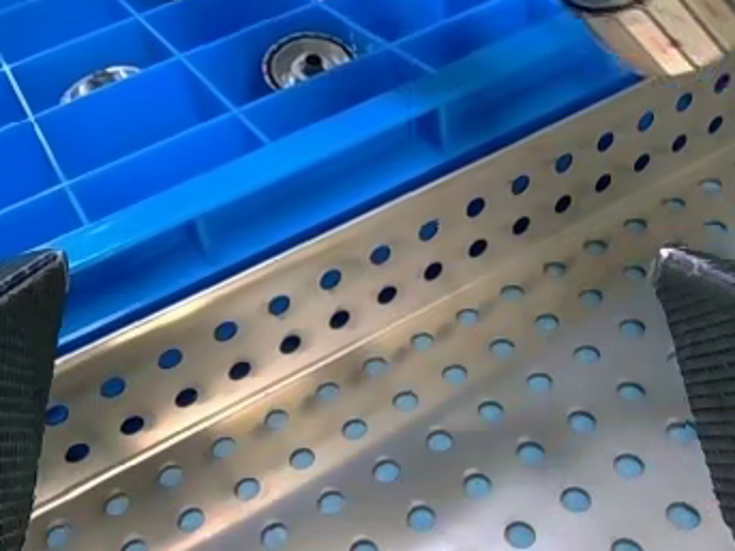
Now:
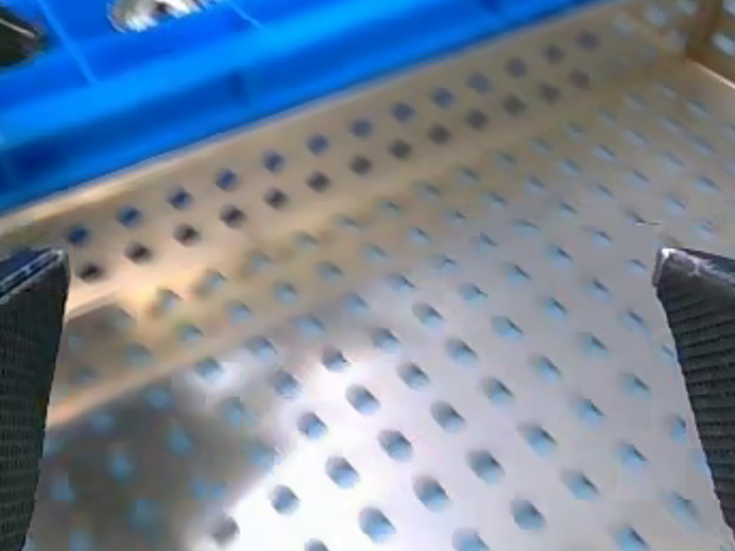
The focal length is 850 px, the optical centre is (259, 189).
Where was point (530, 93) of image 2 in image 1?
[720, 118]
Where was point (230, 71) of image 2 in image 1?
[404, 126]
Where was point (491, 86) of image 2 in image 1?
[680, 115]
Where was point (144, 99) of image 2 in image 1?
[317, 165]
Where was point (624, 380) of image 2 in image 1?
out of view
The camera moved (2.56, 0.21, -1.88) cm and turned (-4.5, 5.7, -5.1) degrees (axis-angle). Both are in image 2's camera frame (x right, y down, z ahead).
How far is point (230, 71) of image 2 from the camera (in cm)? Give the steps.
In image 1: (404, 126)
Lens distortion: small
Without the rotation = (404, 126) rotated by (4.5, -5.7, 5.1) degrees = (327, 69)
Parallax in x = 327 - 230 = 97 px
Pixels from centre = 327 - 259 = 68 px
Depth = (focal length · move right - pixels from centre · move ahead) / parallax = (850 · 2.56 - 68 · (-1.88)) / 97 = (2176 - (-127.84)) / 97 = 2303.84 / 97 = 23.8 cm
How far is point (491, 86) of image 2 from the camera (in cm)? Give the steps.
In image 1: (680, 115)
Lens distortion: small
Without the rotation = (680, 115) rotated by (4.5, -5.7, 5.1) degrees = (590, 85)
Parallax in x = 590 - 491 = 99 px
Pixels from centre = 590 - 259 = 331 px
Depth = (focal length · move right - pixels from centre · move ahead) / parallax = (850 · 2.56 - 331 · (-1.88)) / 99 = (2176 - (-622.28)) / 99 = 2798.28 / 99 = 28.3 cm
